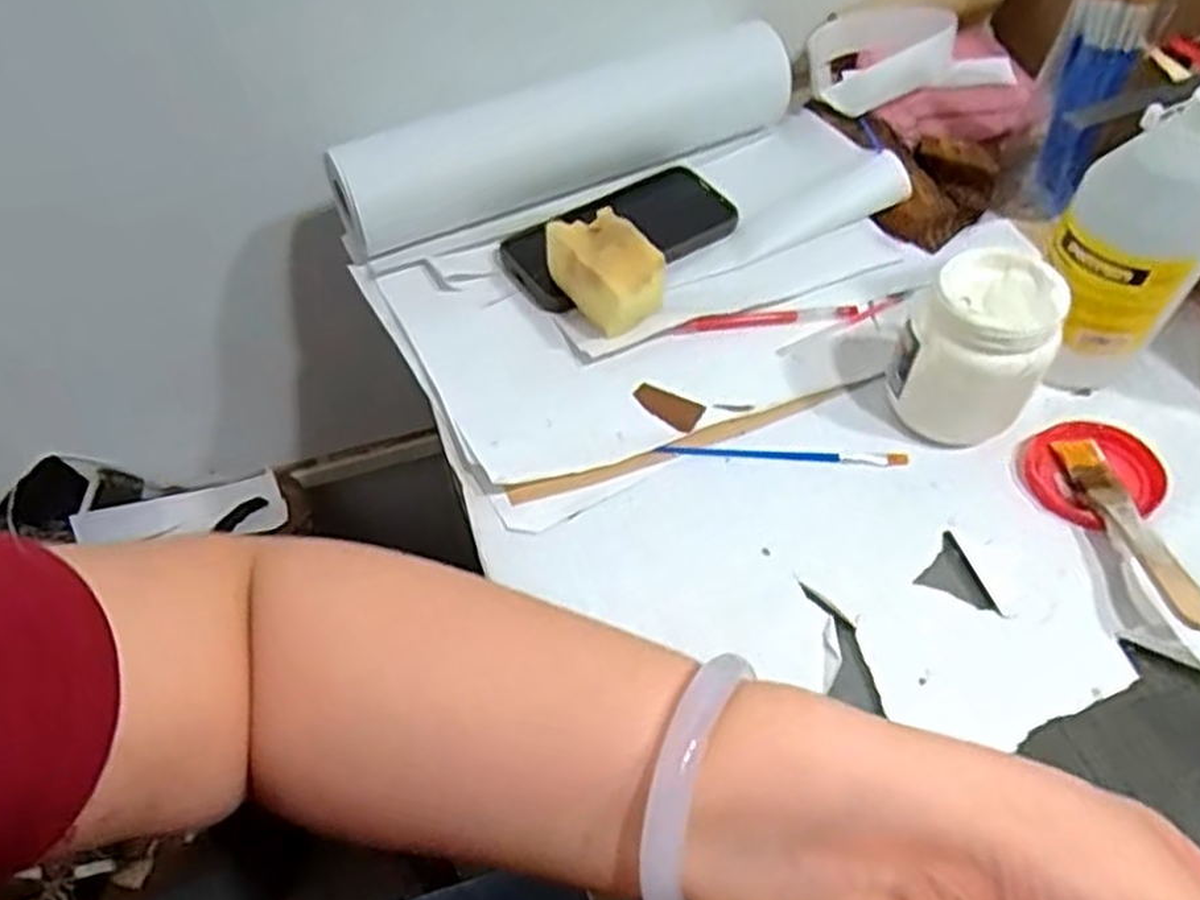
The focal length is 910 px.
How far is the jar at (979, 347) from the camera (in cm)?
51.7
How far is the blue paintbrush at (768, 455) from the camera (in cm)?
53.9
